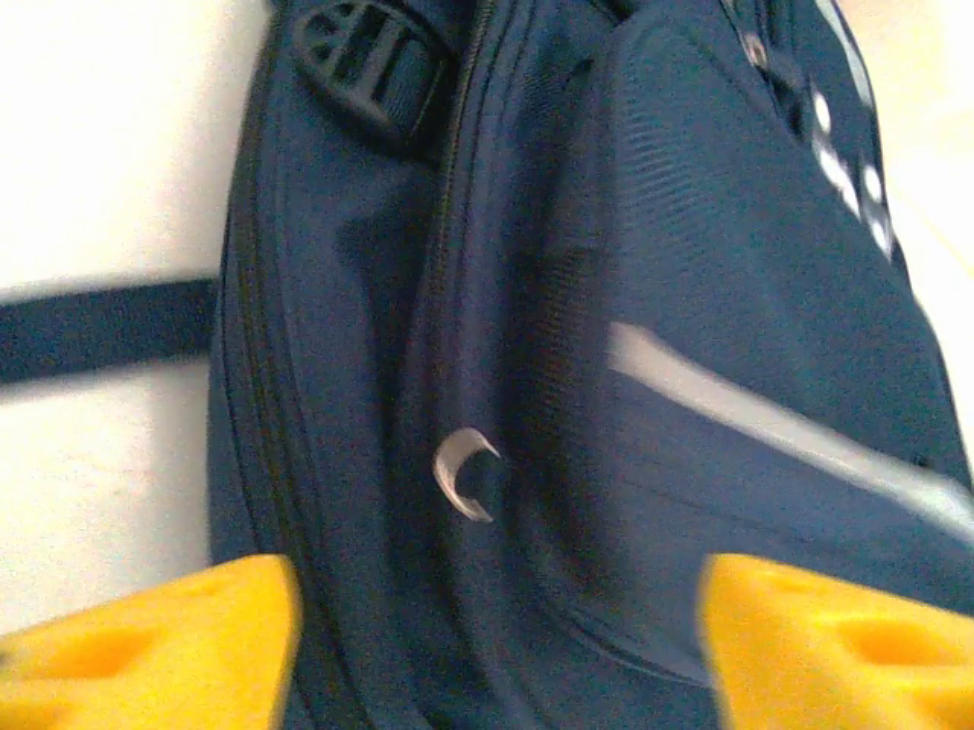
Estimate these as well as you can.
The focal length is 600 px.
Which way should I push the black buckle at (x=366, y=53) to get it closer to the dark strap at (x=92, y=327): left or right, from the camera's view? left
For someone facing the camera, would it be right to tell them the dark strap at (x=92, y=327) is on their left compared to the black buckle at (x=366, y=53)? no
